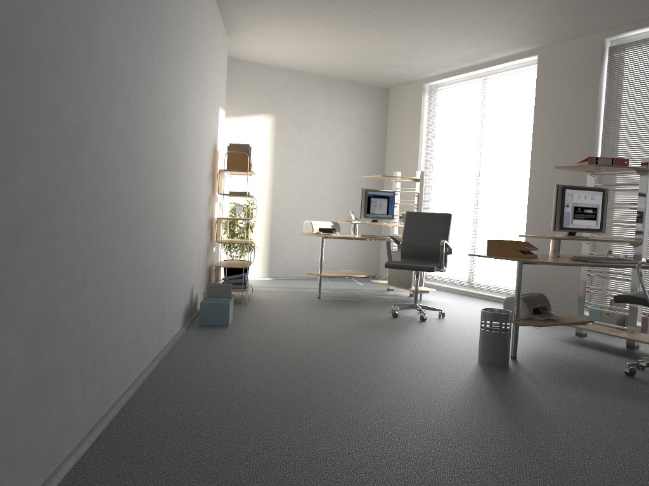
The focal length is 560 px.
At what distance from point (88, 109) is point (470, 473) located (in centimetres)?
204

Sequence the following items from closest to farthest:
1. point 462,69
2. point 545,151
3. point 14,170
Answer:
point 14,170
point 545,151
point 462,69

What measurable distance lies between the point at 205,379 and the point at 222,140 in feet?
12.7

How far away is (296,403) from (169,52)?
7.45 ft

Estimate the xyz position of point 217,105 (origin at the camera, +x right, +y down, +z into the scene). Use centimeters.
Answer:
(-113, -146, 597)

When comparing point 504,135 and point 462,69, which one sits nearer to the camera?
point 504,135

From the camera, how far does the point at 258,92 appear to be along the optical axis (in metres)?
7.74

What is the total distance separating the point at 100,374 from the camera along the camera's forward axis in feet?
8.04

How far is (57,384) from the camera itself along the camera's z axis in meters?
1.98

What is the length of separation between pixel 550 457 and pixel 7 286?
216 cm

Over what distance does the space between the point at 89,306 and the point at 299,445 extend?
3.42ft

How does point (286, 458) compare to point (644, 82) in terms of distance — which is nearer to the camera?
point (286, 458)

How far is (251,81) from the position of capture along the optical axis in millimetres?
7676

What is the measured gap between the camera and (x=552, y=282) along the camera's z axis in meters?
6.25

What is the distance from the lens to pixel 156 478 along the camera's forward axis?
6.65ft

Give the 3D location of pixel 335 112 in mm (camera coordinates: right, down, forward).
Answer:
(166, -1945, 8393)

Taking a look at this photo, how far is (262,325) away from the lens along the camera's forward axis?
4791mm

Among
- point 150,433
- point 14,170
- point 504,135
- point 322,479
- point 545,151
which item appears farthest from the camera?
point 504,135

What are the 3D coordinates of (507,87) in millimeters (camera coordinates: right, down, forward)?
(2303, -1967, 7078)

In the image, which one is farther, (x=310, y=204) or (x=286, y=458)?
(x=310, y=204)

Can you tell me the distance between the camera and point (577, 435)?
8.68ft

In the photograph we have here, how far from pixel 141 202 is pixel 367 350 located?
1.98 meters

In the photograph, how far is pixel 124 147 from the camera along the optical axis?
265cm
